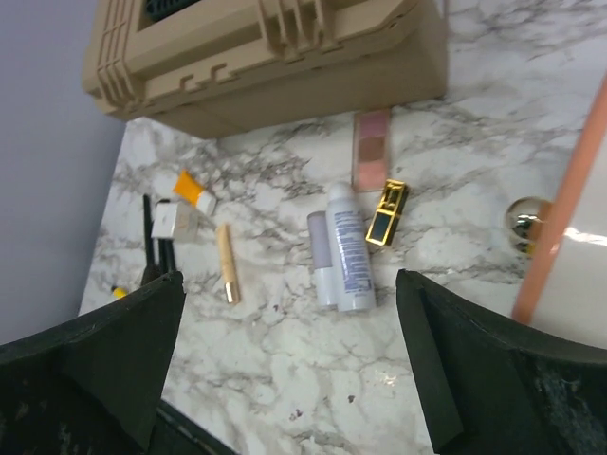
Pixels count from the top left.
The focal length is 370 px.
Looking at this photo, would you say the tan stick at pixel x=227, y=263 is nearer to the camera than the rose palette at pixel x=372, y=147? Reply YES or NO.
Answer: NO
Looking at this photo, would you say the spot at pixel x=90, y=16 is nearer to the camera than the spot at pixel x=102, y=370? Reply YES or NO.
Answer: NO
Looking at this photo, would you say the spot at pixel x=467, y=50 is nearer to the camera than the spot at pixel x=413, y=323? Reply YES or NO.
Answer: NO
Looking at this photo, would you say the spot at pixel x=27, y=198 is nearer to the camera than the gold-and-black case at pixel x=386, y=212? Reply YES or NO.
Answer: NO
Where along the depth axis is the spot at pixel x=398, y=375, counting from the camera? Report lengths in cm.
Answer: 40.8
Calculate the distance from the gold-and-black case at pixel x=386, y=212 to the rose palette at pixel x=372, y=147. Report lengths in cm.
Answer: 9.2
